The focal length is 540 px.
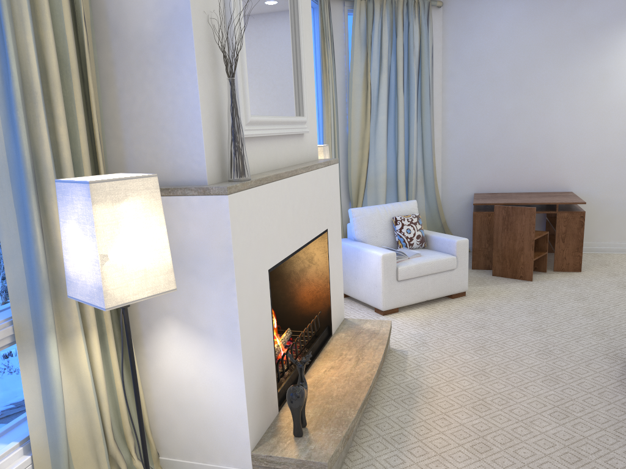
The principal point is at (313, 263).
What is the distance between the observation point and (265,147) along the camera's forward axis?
2.30m

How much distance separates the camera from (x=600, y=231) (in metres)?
5.21

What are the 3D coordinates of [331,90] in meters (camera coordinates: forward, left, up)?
(4.35, -0.15, 1.39)

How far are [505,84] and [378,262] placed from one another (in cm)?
259

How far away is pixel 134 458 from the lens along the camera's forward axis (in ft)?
6.23

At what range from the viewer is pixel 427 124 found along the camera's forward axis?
516cm

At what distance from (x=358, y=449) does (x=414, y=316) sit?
65.4 inches

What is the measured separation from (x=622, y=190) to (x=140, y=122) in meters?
4.76

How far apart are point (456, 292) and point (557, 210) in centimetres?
128

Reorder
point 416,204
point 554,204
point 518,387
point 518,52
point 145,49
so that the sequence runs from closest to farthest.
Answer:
point 145,49 → point 518,387 → point 416,204 → point 554,204 → point 518,52

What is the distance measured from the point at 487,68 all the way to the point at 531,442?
157 inches

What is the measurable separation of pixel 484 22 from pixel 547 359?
3.48 meters

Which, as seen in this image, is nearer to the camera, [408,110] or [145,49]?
[145,49]

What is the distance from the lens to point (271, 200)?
2.10 meters

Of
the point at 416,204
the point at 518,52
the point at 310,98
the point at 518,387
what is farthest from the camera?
the point at 518,52

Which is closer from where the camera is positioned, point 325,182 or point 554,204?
point 325,182

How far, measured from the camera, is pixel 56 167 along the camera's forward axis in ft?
5.21

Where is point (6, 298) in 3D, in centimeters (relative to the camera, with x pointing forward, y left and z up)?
(161, 91, -11)

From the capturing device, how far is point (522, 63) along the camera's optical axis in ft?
16.6

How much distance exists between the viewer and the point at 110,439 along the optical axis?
177cm

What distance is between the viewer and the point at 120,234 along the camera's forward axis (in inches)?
53.0

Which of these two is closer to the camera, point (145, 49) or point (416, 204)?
point (145, 49)

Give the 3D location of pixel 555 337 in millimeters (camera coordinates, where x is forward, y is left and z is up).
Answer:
(3287, -1472, -449)
